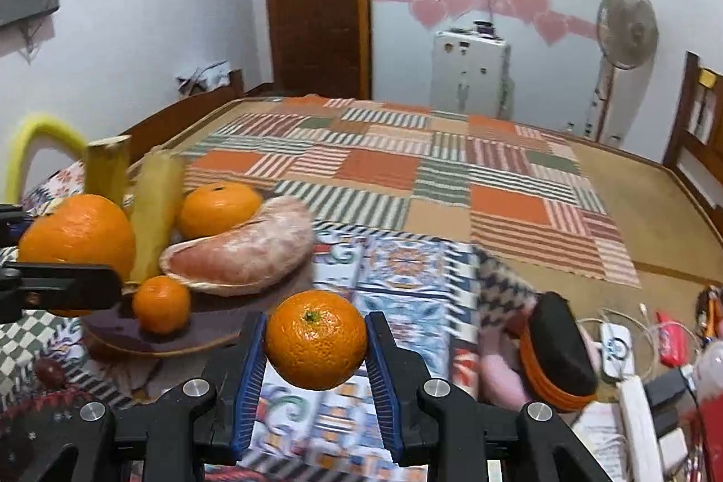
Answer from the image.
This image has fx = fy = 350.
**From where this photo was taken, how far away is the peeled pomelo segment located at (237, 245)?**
22.0 cm

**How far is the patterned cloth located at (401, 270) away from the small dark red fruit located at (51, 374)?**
26.6 cm

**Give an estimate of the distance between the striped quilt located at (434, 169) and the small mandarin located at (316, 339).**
77.3 cm

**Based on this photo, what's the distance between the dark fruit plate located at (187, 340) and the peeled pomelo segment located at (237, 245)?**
6.9 cm

